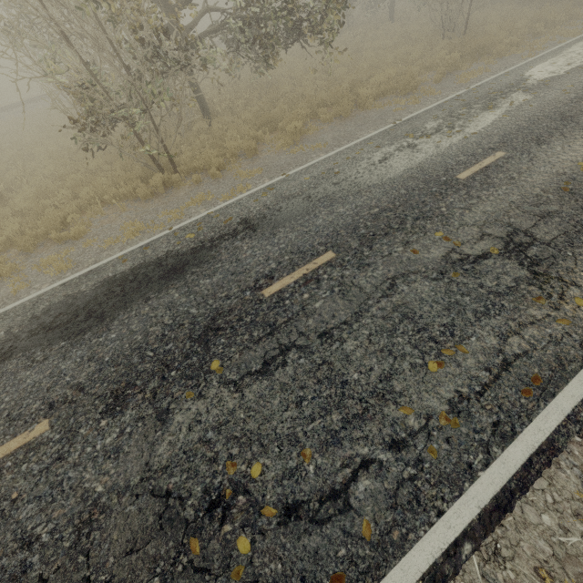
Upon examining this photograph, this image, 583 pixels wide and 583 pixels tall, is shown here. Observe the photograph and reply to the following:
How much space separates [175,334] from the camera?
4668mm

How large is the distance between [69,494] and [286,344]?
9.98 feet

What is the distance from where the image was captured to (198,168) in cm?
954

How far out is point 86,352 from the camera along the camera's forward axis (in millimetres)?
4742

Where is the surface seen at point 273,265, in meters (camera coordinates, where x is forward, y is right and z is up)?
(5.41, -0.33, 0.48)

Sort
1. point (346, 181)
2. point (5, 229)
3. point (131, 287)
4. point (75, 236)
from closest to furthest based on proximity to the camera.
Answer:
1. point (131, 287)
2. point (346, 181)
3. point (75, 236)
4. point (5, 229)

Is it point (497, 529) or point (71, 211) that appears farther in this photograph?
point (71, 211)

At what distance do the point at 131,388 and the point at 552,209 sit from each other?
7.54 metres

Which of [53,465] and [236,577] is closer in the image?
[236,577]

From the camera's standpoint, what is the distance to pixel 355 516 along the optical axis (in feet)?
9.32

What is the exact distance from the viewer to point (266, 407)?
3.65 metres

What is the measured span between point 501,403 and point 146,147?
10.1m

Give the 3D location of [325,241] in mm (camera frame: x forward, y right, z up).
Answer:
(5613, 658, 956)

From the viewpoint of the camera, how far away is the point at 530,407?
3.23m

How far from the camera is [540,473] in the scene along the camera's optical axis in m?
2.92

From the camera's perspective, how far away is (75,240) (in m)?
7.91

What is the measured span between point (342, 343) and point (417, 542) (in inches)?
84.4

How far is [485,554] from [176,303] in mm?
5039

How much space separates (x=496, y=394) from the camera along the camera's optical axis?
337cm

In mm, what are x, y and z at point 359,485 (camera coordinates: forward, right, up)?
(2994, 697, -1988)

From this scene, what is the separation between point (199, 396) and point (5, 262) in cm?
735

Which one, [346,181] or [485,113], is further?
[485,113]

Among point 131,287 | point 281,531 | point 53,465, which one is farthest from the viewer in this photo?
point 131,287
